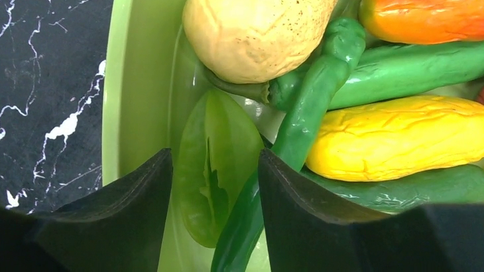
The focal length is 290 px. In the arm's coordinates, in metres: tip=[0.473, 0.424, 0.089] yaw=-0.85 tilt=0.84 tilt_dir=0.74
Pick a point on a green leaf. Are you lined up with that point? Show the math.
Green leaf: at (211, 126)
Where the gripper would land, going straight down: (214, 151)
Error right in the picture ≈ -0.001 m
Error up in the picture ≈ 0.012 m
Picture right, in the arm's axes = (cos(yaw), sin(yaw)) = (cos(-0.85), sin(-0.85)) = (0.660, -0.751)
Picture up, in the arm's axes = (-sin(yaw), cos(yaw)) = (0.751, 0.660)
Move = error right × picture right + error up × picture up = -0.001 × (0.660, -0.751) + 0.012 × (0.751, 0.660) = (0.008, 0.009) m
New position = tip + move = (0.473, 0.424) + (0.008, 0.009) = (0.481, 0.433) m
Length of the move = √(0.008² + 0.009²) = 0.012 m
Lined up (within 0.02 m)? 0.012 < 0.02, so yes
